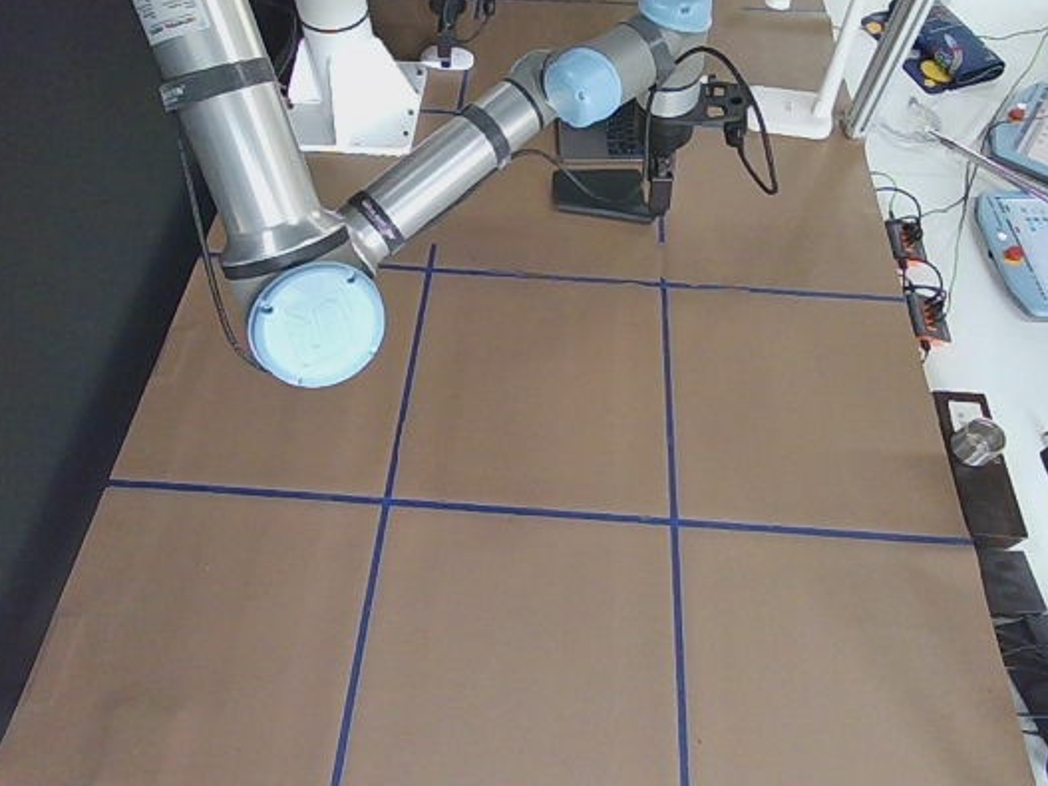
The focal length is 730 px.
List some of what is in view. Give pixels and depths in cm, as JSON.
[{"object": "blue space pattern pouch", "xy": [945, 54], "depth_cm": 171.5}, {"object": "small metal cup", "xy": [979, 440], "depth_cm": 108.2}, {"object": "metal reacher grabber stick", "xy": [919, 122], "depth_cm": 161.8}]
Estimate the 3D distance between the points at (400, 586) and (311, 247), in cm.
53.4
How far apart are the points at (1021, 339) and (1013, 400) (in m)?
0.14
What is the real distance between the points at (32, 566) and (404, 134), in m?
0.92
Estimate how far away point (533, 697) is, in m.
0.89
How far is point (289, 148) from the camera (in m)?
0.63
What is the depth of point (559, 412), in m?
1.10
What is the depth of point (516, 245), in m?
1.28
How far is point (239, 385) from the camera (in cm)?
112.8
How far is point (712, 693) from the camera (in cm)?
88.9
